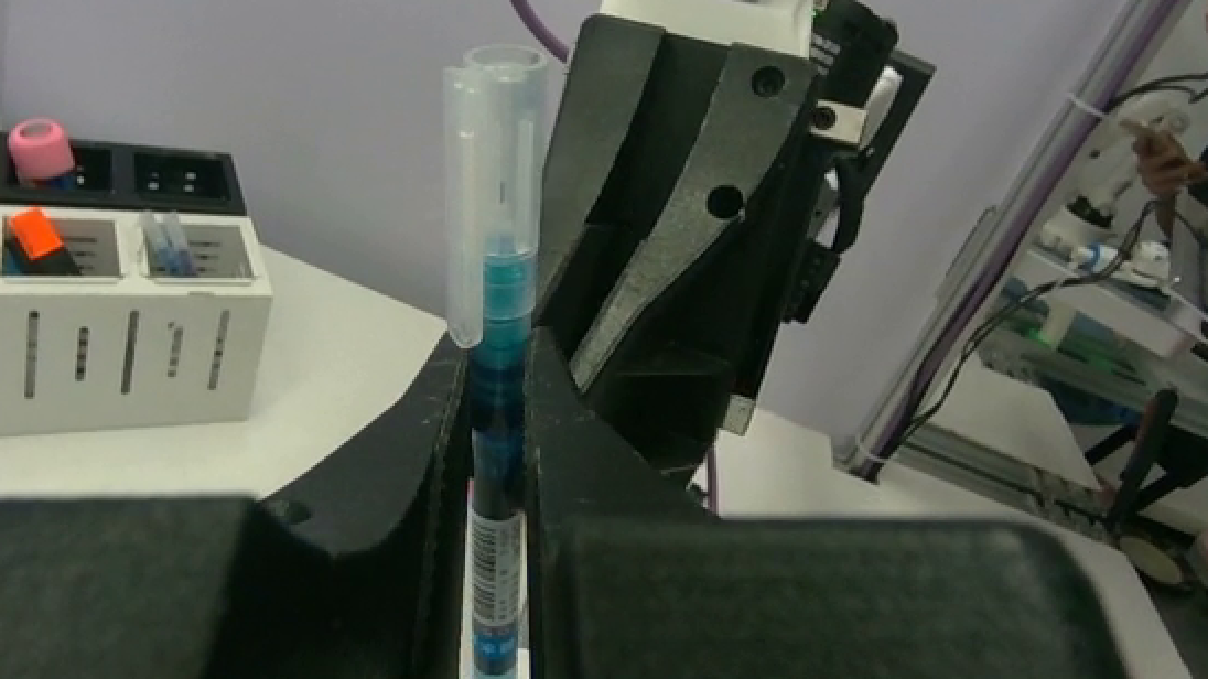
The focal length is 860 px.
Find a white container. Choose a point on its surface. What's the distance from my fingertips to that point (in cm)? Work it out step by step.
Where the fingertips would meet: at (492, 382), depth ≈ 14.8 cm
White container: at (122, 345), depth ≈ 60.9 cm
Forward = object depth − fingertip depth = 60.9 − 14.8 = 46.1 cm
Right of the fingertips ≈ -29.0 cm
Down from the fingertips ≈ 5.0 cm
Total distance = √(forward² + right² + down²) = √(46.1² + (-29.0)² + 5.0²) = 54.7 cm
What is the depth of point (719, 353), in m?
0.213
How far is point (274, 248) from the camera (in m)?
0.977
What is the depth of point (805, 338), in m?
0.881
